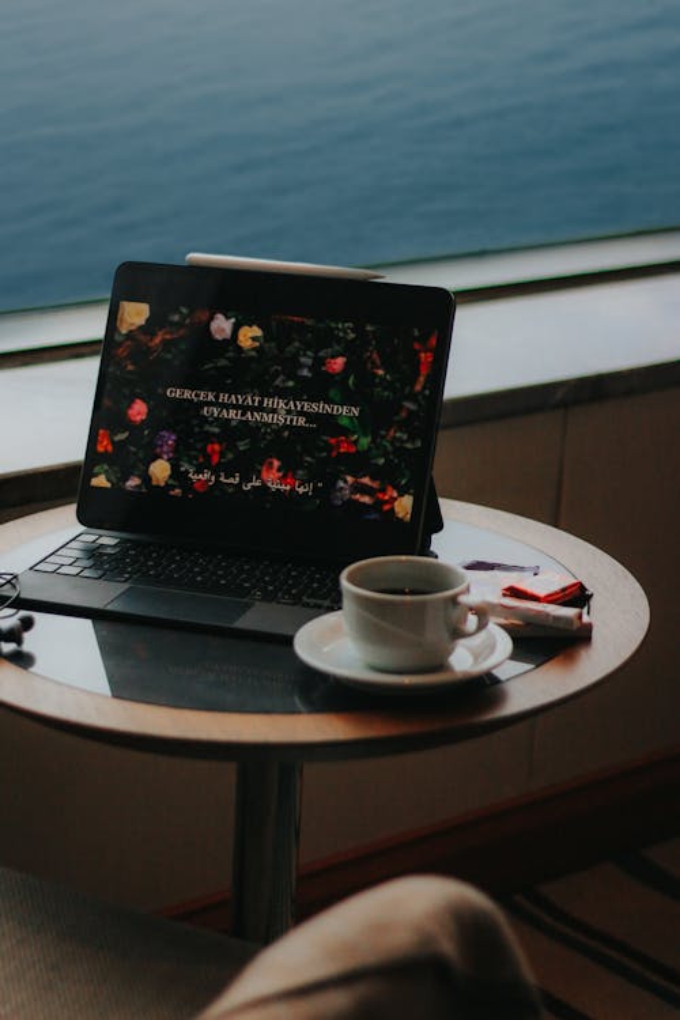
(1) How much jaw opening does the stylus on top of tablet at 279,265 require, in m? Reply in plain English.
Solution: The stylus on top of tablet at 279,265 has a width of 0.01 meters.
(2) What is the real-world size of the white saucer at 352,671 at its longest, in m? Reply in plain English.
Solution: Tip to tip, the white saucer at 352,671 measures about 0.15 meters.
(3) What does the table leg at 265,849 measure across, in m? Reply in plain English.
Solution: The breadth of the table leg at 265,849 is about 0.05 meters.
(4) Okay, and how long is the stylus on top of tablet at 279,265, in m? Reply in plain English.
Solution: Measured end to end, the stylus on top of tablet at 279,265 is approximately 0.16 meters.
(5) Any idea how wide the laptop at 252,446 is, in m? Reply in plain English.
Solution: In reality, the laptop at 252,446 is 0.29 meters wide.
